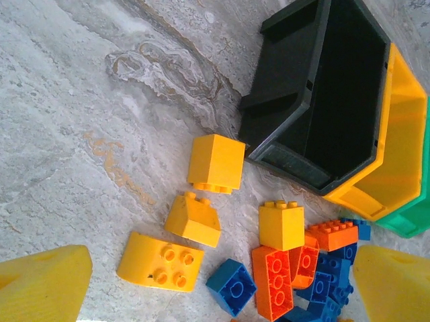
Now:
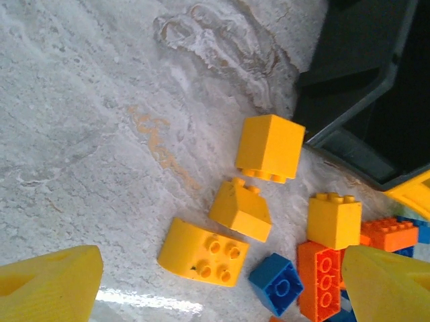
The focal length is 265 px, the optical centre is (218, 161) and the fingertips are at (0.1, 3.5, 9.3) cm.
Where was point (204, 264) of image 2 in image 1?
[160, 271]
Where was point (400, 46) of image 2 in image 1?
[312, 74]
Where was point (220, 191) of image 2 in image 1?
[173, 204]
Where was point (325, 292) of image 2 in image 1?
[278, 291]
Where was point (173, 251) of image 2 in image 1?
[130, 263]
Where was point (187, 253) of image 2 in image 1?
[143, 262]
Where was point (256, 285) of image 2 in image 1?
[212, 289]
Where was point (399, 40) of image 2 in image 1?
[311, 69]
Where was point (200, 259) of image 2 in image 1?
[156, 267]
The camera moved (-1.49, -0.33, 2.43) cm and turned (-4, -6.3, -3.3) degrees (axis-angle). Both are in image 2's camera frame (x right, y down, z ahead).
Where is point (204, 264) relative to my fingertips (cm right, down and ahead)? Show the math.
Same point in image 1: (160, 271)
Lens distortion: small
With the camera's turn undone = (160, 271) rotated by (4, 6.3, 3.3) degrees = (186, 246)
Parallax in x = 186 - 204 = -18 px
Pixels from centre = 186 - 218 = -32 px
Depth = (focal length · move right - pixels from centre · move ahead) / parallax = (265 · (-1.49) - (-32) · 2.43) / (-18) = (-394.85 - (-77.76)) / (-18) = -317.09 / (-18) = 17.6 cm
Right of the camera = (x - centre x) · depth / focal length = (204 - 218) · 17.6 / 265 = -0.9 cm
Down from the camera = (y - centre y) · depth / focal length = (264 - 161) · 17.6 / 265 = 6.8 cm
From the fingertips = (right, down, depth) - fingertips = (-0.9, 6.8, 17.6) - (0.1, 3.5, 9.3) = (-1.0, 3.3, 8.3) cm
Between the fingers? no
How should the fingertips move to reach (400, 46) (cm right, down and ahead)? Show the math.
Same point in image 1: (312, 74)
Lens distortion: small
With the camera's turn undone = (312, 74) rotated by (4, 6.3, 3.3) degrees = (355, 55)
Parallax in x = 355 - 400 = -45 px
Pixels from centre = 355 - 218 = 137 px
Depth = (focal length · move right - pixels from centre · move ahead) / parallax = (265 · (-1.49) - 137 · 2.43) / (-45) = (-394.85 - 332.91) / (-45) = -727.76 / (-45) = 16.2 cm
Right of the camera ≈ 11.3 cm
Down from the camera ≈ -7.1 cm
From the fingertips = (right, down, depth) - fingertips = (11.3, -7.1, 16.2) - (0.1, 3.5, 9.3) = (11.2, -10.6, 6.9) cm
Between the fingers? no
